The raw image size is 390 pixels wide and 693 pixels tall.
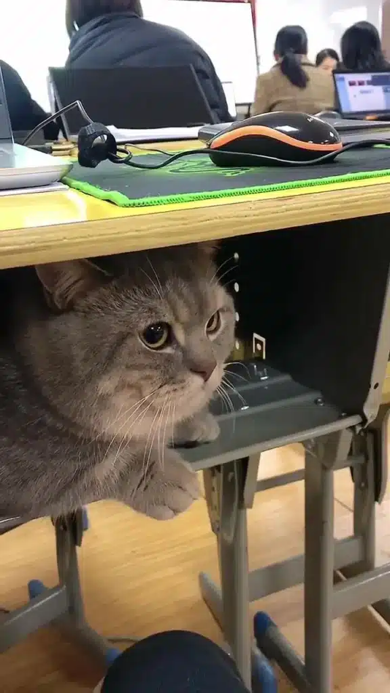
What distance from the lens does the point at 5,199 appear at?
21.5 inches

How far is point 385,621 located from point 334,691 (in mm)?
223

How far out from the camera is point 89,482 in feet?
2.41

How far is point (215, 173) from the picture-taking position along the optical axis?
0.68 meters

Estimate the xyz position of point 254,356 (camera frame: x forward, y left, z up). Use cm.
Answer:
(104, -10, -2)

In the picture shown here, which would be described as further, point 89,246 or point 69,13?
point 69,13

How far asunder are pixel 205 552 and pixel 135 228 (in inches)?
48.9

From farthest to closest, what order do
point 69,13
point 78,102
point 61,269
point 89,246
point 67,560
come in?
point 69,13 → point 67,560 → point 78,102 → point 61,269 → point 89,246

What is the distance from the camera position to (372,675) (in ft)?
3.97

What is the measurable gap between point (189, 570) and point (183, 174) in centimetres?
107

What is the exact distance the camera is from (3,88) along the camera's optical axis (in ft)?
2.62

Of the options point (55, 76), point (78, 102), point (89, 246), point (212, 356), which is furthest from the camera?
point (55, 76)

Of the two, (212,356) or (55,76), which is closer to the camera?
(212,356)

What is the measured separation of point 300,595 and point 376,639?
0.19 m

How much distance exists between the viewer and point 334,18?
2.57 metres

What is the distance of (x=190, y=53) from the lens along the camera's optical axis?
5.72 ft

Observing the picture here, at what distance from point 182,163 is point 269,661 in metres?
0.94

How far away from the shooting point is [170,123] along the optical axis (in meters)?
1.60

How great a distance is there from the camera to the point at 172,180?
64 centimetres

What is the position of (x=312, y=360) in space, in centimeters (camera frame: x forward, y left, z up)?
(90, -16, -2)

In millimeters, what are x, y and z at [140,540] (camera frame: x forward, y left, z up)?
(1605, 136, -485)

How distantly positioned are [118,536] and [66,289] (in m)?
1.10

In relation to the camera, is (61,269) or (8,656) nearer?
(61,269)
